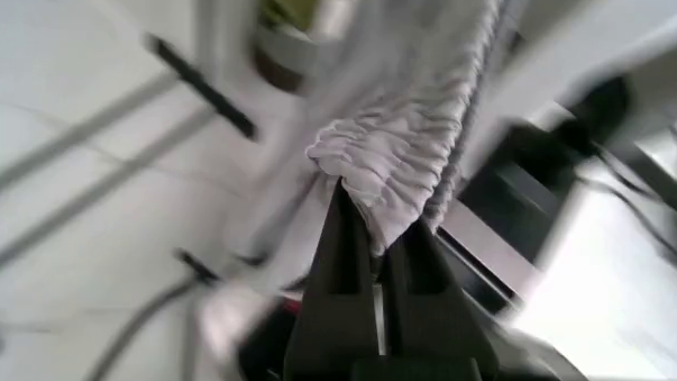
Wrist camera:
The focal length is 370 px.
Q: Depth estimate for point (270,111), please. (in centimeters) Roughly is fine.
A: 107 cm
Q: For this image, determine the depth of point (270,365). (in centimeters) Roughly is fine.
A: 60 cm
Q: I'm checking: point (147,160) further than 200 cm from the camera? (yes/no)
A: no
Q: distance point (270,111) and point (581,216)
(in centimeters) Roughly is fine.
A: 118 cm
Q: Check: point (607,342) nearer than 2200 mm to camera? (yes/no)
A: yes
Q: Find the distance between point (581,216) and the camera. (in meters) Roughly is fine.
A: 1.33 m
